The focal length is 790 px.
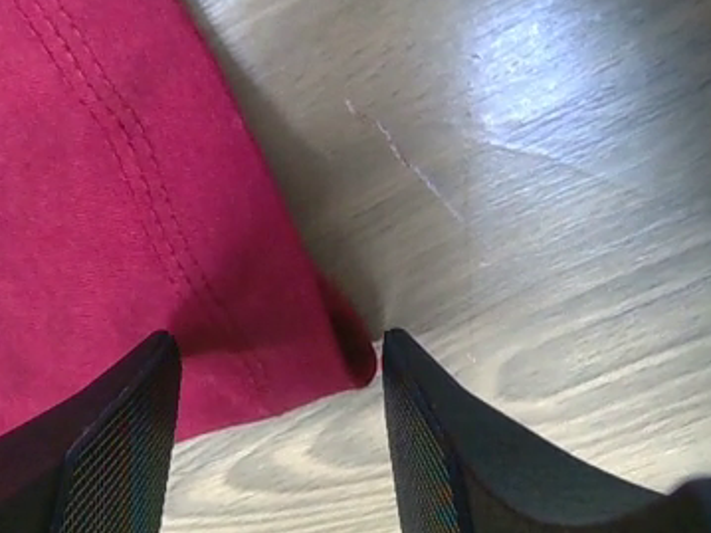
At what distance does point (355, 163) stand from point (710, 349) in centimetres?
8.0

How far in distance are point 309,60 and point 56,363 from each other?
84mm

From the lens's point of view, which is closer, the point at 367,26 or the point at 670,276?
the point at 367,26

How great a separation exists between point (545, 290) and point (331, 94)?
56 millimetres

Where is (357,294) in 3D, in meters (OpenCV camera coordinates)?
(0.000, 0.005, 0.153)

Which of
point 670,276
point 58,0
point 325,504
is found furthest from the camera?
point 325,504

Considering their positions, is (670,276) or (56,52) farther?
(670,276)

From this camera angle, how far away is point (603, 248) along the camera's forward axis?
0.147 meters

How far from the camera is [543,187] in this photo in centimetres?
14.1

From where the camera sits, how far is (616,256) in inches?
5.84

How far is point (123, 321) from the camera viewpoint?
0.513 ft

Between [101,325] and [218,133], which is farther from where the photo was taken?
[101,325]

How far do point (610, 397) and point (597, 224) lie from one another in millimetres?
41

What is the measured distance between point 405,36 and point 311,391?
74mm

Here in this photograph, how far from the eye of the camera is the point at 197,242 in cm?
14.7

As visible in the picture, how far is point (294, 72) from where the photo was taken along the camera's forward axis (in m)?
0.131

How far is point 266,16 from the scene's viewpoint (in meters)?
0.126

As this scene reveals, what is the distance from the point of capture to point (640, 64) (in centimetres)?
13.0

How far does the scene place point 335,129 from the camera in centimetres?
13.6

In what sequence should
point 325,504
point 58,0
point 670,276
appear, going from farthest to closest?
point 325,504
point 670,276
point 58,0

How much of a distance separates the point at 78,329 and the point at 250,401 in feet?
0.126

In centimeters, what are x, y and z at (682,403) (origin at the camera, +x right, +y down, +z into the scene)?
(6.7, 2.8, 16.6)

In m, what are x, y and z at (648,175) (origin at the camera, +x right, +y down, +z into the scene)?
(0.051, -0.016, 0.140)
